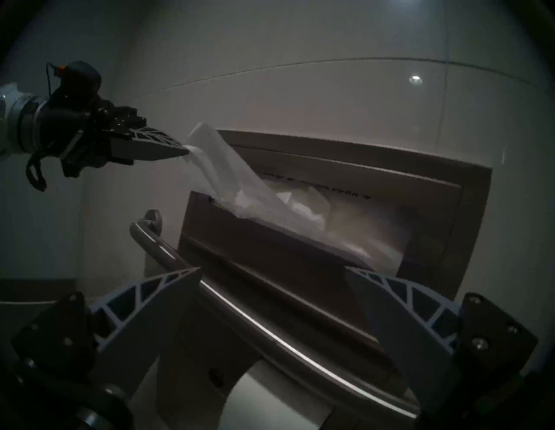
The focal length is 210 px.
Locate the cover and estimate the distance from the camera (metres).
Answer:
(228, 174), 0.261 metres

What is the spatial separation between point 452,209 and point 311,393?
0.897 ft

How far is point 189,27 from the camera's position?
1.735 feet

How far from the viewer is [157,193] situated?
514mm

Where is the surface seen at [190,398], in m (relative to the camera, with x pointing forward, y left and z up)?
(0.375, 0.177, -0.390)

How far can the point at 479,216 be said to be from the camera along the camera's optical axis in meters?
0.169

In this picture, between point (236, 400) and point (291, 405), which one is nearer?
point (291, 405)

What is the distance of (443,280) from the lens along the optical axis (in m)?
0.182

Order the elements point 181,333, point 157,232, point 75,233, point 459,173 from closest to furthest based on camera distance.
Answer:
1. point 459,173
2. point 181,333
3. point 157,232
4. point 75,233

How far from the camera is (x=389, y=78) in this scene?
9.06 inches

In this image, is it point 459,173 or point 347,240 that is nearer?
point 459,173

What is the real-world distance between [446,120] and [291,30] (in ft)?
0.954

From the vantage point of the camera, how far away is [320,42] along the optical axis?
0.286 m

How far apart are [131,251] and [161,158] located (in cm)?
49.0

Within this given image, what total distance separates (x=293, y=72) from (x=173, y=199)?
1.172 feet

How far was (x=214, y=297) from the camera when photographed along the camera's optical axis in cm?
27.2

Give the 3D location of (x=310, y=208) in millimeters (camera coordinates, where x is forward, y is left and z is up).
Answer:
(280, -49, 7)

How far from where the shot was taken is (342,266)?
0.798 feet
